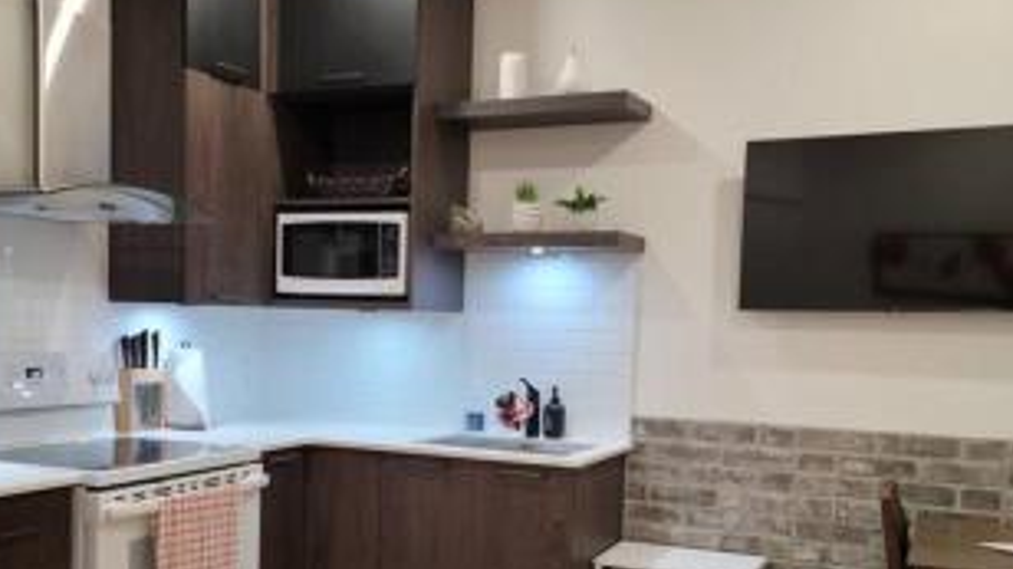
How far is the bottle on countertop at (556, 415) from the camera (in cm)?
406.2
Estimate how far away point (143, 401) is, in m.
3.812
